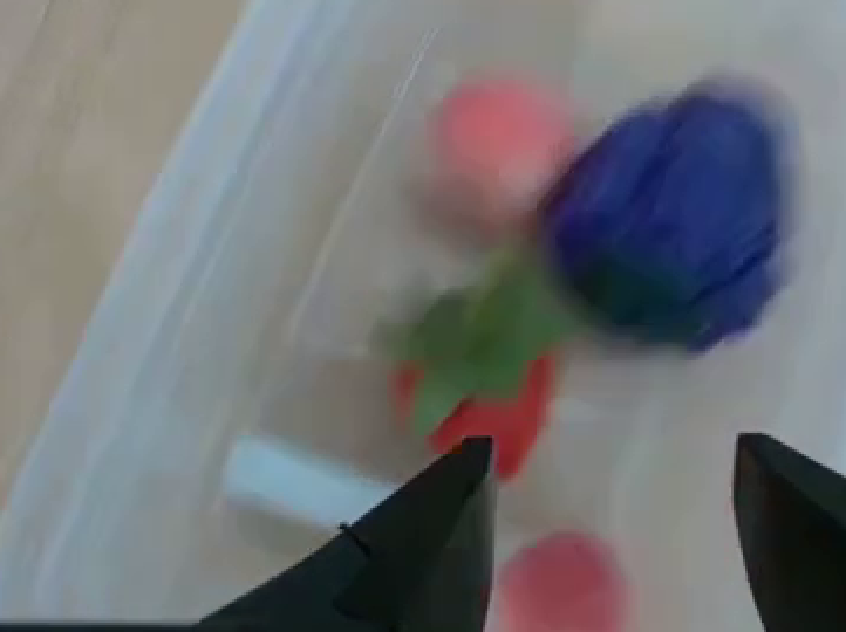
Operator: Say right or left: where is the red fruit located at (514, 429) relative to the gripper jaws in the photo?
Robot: left
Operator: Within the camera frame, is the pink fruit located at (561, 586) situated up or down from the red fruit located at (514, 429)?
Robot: down
